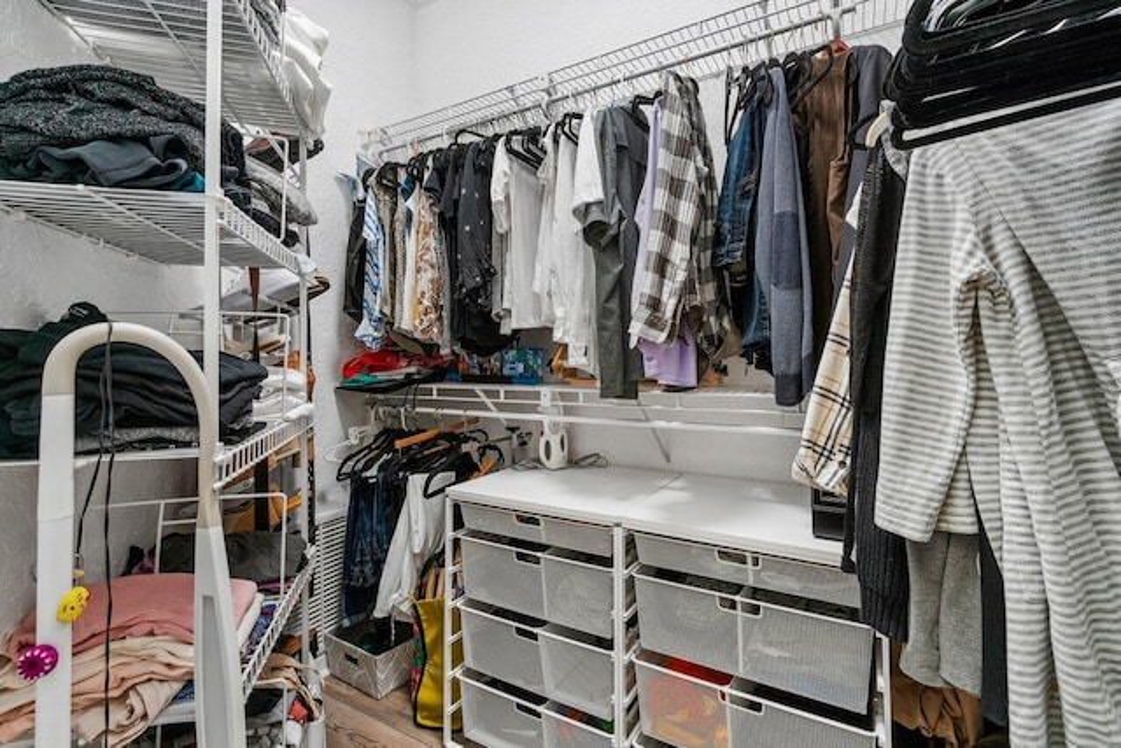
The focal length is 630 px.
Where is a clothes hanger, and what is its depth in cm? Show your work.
Position in the image: (435, 433)
Edges: (394, 445), (477, 419)
Span in the image = √((477 − 394)² + (445 − 419)²) = 87 px
Physical span ≈ 26.6 cm
Depth = focal length × physical span ÷ span in the image = 630 × 26.6 ÷ 87 = 192.6 cm
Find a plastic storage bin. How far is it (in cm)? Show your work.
Position in the image: (759, 640)
Edges: (638, 603), (871, 675)
Span in the image = √((871 − 638)² + (675 − 603)²) = 244 px
Physical span ≈ 47.1 cm
Depth = focal length × physical span ÷ span in the image = 630 × 47.1 ÷ 244 = 121.6 cm
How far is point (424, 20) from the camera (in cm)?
222.0
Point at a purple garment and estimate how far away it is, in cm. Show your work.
Position in the image: (683, 347)
Edges: (655, 102), (669, 386)
Span in the image = √((669 − 655)² + (386 − 102)²) = 284 px
Physical span ≈ 62.5 cm
Depth = focal length × physical span ÷ span in the image = 630 × 62.5 ÷ 284 = 138.6 cm
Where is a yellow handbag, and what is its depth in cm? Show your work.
Position in the image: (433, 654)
Edges: (431, 566), (433, 726)
Span in the image = √((433 − 431)² + (726 − 566)²) = 160 px
Physical span ≈ 42.3 cm
Depth = focal length × physical span ÷ span in the image = 630 × 42.3 ÷ 160 = 166.6 cm
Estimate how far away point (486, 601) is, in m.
1.55
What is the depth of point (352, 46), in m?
2.04
